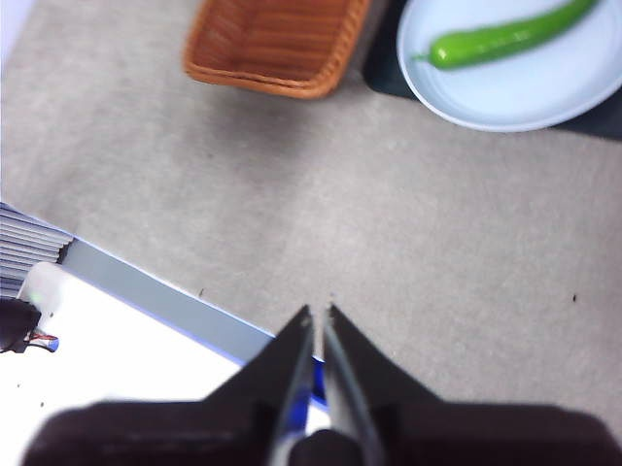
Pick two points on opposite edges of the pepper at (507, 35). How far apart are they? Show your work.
Actual span ~ 2.6 cm
Edges: (504, 23), (512, 54)
Span in the image = sqrt((512 - 504)**2 + (54 - 23)**2) = 32 px
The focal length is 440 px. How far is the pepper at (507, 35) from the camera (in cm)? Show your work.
Depth = focal length * actual span / span in the image = 440 * 2.6 / 32 = 35.8 cm
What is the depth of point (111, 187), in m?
0.566
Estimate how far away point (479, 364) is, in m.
0.351
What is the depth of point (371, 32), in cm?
46.2
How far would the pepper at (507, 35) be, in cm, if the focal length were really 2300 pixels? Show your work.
Depth = focal length * actual span / span in the image = 2300 * 2.6 / 32 = 186.9 cm
